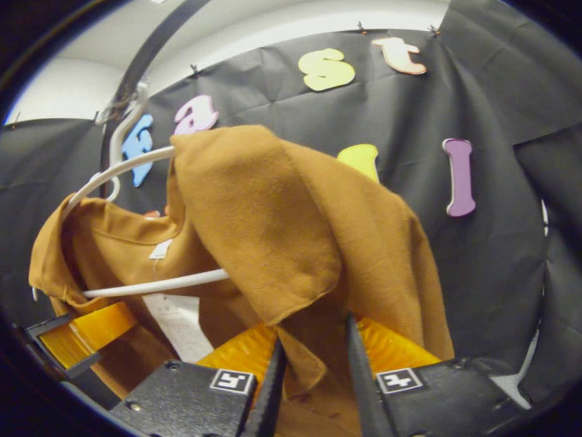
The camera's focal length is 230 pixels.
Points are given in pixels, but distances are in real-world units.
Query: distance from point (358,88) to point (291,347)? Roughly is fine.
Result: approx 86 cm
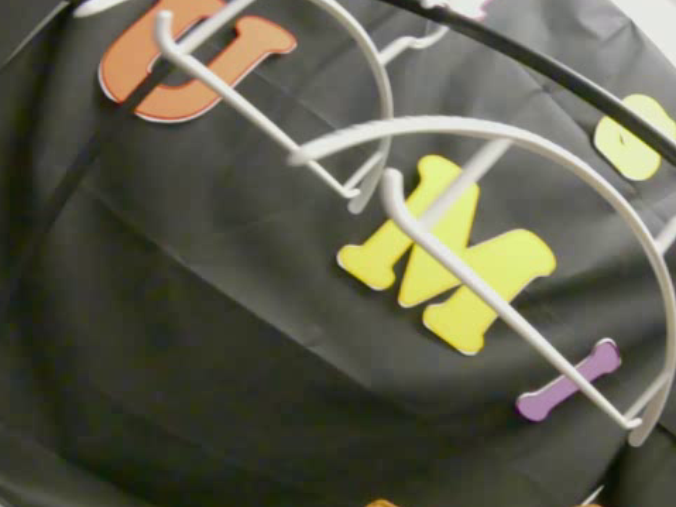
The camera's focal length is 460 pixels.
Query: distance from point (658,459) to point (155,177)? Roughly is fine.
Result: approx 119 cm
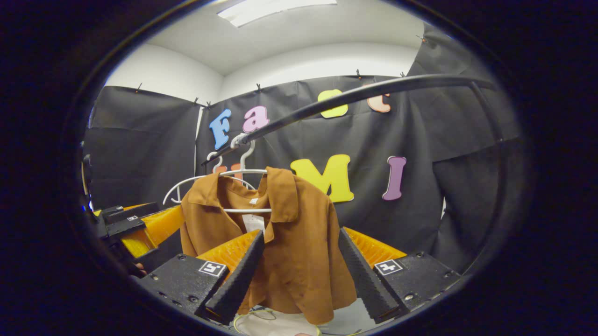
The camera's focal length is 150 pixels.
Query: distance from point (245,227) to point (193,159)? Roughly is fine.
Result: approx 100 cm
